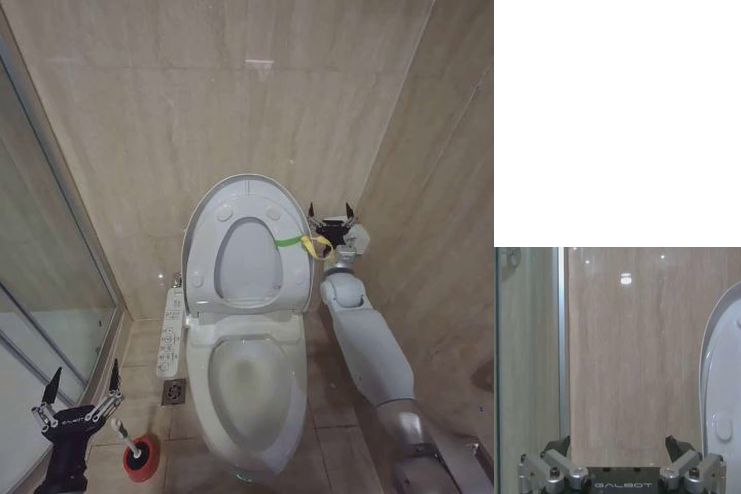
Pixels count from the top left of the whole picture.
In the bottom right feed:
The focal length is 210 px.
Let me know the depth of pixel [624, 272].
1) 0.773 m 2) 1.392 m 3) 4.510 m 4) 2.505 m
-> 1
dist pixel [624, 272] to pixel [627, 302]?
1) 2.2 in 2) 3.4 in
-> 2
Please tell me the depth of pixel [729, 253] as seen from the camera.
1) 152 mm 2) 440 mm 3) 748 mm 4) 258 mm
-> 3
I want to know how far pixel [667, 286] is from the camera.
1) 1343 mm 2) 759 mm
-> 2
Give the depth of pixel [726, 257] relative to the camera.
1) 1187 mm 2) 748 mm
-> 2
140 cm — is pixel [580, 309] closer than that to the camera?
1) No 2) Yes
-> 2
